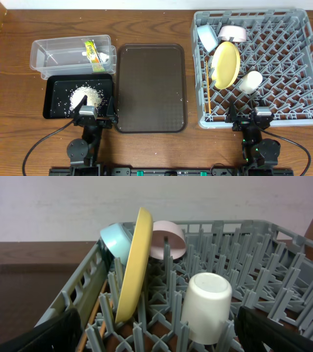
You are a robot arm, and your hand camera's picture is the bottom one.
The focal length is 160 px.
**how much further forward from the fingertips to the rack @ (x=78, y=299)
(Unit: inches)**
About 5.4 in

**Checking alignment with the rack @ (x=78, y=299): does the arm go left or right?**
Left

